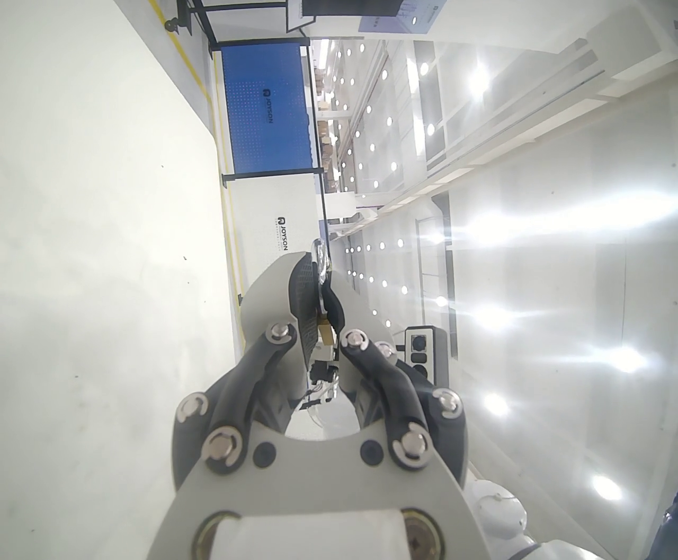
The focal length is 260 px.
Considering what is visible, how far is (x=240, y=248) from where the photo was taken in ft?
10.49

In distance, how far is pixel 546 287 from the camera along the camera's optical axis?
2855 millimetres

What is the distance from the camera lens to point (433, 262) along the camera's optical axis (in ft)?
15.91

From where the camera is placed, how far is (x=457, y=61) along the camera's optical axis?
364.2 centimetres

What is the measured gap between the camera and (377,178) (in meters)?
6.37

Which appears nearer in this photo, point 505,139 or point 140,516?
point 140,516

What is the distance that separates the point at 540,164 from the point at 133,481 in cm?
398.9

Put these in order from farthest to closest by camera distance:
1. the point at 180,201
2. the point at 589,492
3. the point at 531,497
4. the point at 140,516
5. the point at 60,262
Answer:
the point at 531,497
the point at 589,492
the point at 180,201
the point at 140,516
the point at 60,262

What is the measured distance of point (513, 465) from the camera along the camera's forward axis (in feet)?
11.24

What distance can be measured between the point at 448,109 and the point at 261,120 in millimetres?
3065

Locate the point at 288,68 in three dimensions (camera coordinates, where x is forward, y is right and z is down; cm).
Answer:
(296.2, -48.8, -257.4)

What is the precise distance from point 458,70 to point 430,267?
3211 millimetres

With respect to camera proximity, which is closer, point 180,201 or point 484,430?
point 180,201

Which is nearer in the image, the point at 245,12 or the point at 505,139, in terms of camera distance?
the point at 245,12

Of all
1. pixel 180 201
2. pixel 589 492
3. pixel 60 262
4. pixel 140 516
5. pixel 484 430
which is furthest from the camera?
pixel 484 430

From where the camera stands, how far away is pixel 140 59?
0.948ft

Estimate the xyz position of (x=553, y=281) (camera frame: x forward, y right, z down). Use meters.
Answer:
(2.770, 2.560, 0.014)

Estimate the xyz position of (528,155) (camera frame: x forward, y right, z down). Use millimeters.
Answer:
(2905, 2403, -1502)

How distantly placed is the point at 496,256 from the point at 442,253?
1149mm

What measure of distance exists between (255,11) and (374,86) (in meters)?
4.13

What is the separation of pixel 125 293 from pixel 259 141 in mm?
3337

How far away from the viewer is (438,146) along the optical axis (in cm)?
435.2

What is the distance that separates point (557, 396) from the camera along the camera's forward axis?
2818mm
